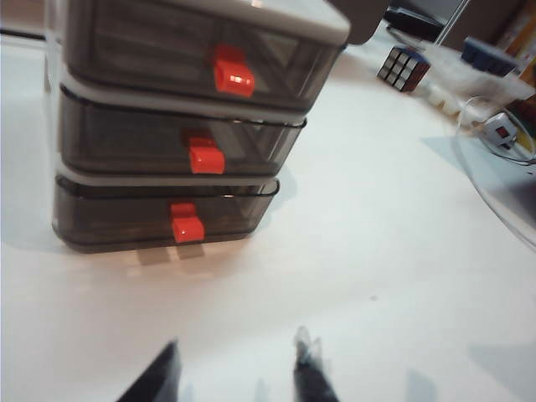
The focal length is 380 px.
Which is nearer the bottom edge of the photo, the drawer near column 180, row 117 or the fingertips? The fingertips
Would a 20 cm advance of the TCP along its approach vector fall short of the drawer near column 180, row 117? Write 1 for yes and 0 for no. 0
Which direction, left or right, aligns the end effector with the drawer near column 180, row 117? Left
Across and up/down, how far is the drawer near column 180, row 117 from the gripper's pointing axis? Left: 4.0 cm, up: 2.3 cm
